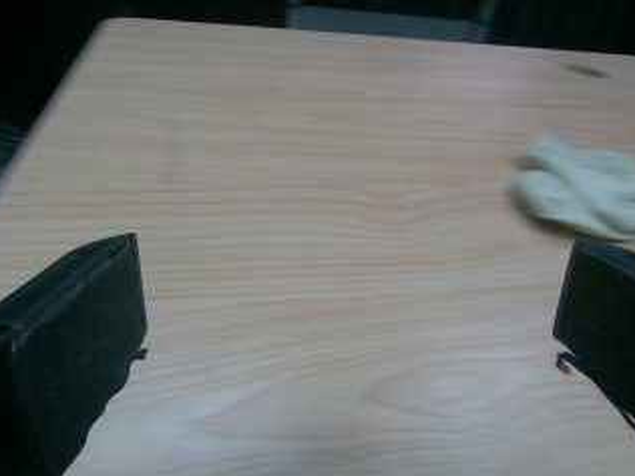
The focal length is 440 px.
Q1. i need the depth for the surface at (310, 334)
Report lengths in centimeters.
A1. 16.8

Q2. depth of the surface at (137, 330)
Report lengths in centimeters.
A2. 8.3

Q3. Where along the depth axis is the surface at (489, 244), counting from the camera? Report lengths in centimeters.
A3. 22.9

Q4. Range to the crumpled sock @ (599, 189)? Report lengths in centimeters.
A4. 26.8

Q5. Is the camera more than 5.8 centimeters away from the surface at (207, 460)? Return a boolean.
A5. True

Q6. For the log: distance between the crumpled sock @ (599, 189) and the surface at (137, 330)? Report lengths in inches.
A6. 11.1

